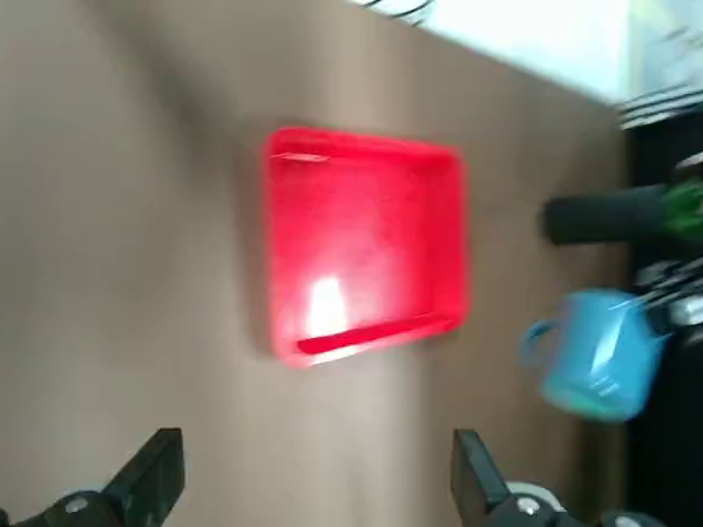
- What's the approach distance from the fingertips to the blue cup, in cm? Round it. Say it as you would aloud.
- twenty centimetres
